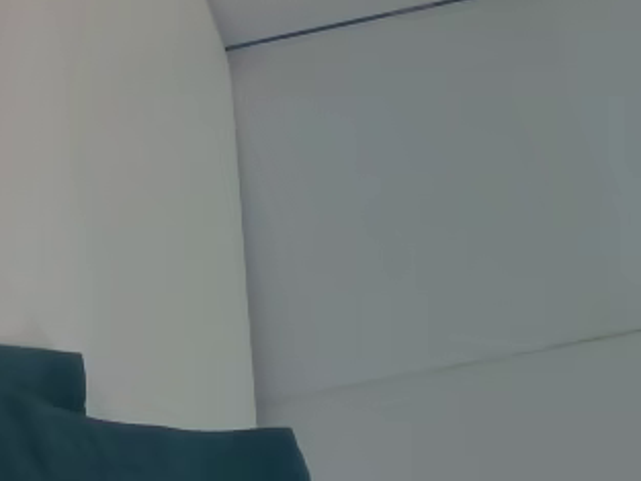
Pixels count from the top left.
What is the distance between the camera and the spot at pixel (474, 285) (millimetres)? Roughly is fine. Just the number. 1014
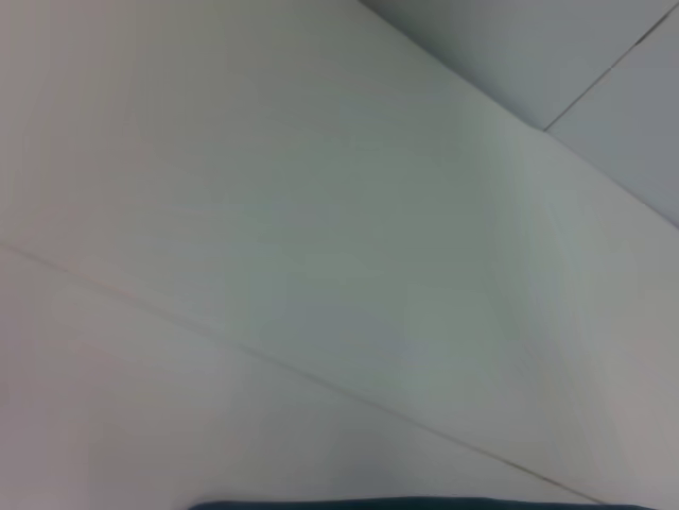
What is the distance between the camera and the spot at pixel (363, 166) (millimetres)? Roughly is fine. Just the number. 513
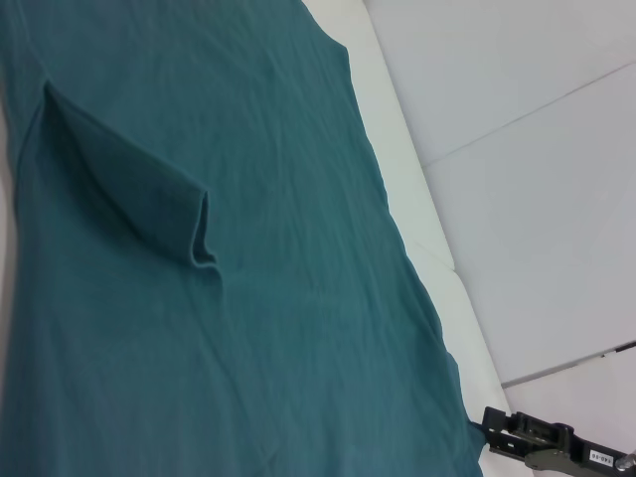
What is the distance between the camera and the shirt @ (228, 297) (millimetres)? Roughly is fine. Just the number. 346
